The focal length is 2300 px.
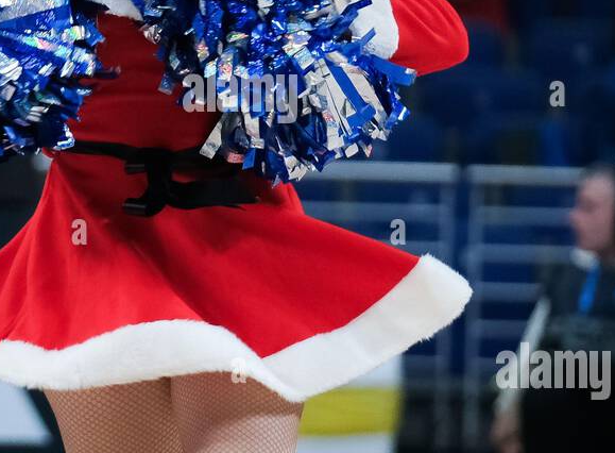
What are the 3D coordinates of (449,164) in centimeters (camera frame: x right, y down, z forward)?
(44, -19, 709)

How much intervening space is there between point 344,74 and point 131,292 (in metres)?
0.40

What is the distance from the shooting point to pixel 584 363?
5655 millimetres

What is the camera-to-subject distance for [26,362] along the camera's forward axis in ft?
9.79

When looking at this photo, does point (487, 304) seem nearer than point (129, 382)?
No

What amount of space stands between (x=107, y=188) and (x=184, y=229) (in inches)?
4.7

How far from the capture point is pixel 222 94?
2906 mm

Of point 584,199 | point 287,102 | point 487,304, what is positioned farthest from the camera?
point 487,304

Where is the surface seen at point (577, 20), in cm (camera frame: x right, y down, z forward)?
(93, -71, 794)

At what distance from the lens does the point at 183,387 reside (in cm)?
303

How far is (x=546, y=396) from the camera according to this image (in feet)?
18.6

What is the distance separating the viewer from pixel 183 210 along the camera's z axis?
3039 millimetres

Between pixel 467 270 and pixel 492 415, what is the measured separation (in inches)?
17.2

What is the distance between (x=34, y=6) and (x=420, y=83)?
15.1 ft

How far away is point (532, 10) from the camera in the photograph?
8.06 metres

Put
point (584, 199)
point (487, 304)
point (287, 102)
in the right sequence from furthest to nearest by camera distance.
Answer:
point (487, 304), point (584, 199), point (287, 102)

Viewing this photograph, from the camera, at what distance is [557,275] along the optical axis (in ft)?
19.3

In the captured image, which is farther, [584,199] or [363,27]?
[584,199]

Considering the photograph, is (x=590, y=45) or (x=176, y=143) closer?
(x=176, y=143)

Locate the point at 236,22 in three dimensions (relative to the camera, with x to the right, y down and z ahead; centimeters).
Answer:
(-9, -26, 290)

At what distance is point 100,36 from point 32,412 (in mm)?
2577

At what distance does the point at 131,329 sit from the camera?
2927 millimetres

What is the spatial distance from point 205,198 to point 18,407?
2466 mm
